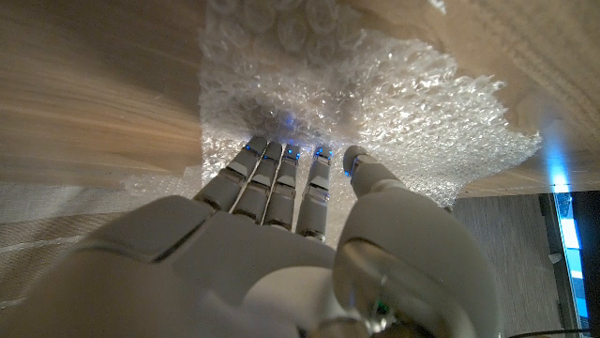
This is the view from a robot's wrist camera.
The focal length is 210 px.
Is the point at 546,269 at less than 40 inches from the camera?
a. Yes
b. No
b
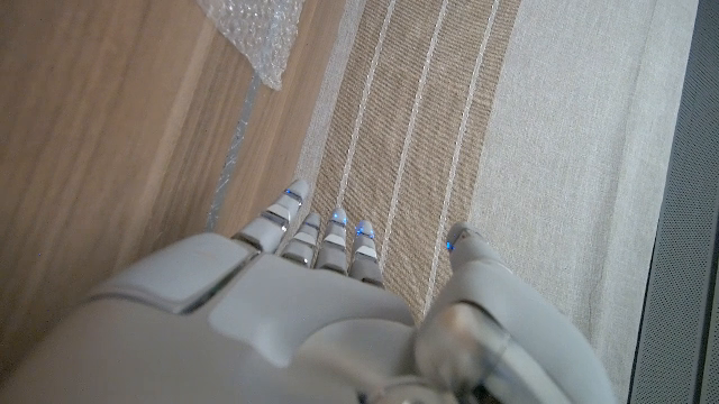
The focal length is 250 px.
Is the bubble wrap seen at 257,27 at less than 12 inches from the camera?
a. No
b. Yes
b
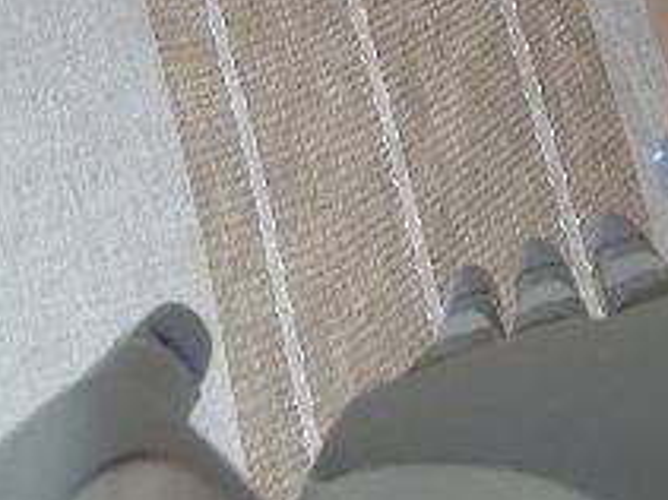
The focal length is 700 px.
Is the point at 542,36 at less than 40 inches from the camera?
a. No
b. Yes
b
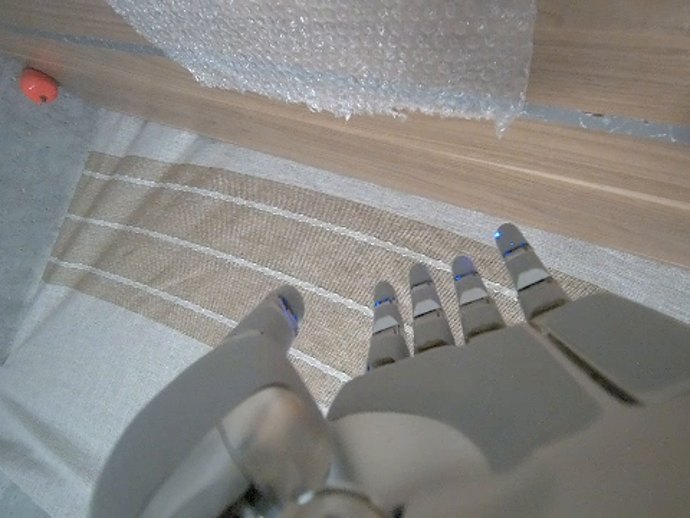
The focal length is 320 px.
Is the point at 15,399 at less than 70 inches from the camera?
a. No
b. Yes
b
